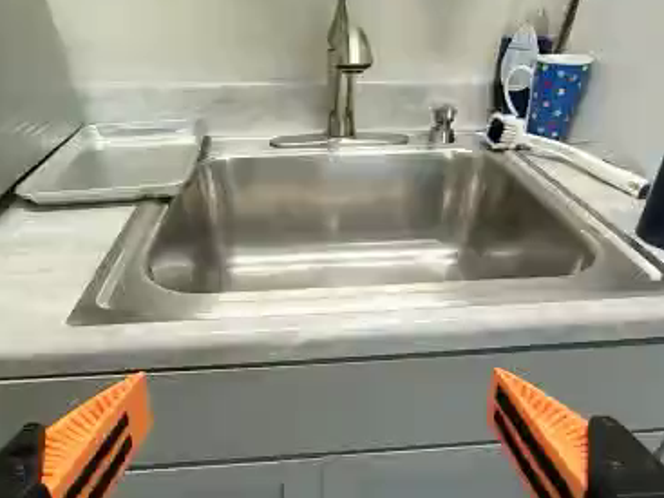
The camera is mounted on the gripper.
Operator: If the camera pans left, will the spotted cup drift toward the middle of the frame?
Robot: No
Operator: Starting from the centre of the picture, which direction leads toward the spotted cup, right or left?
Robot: Right
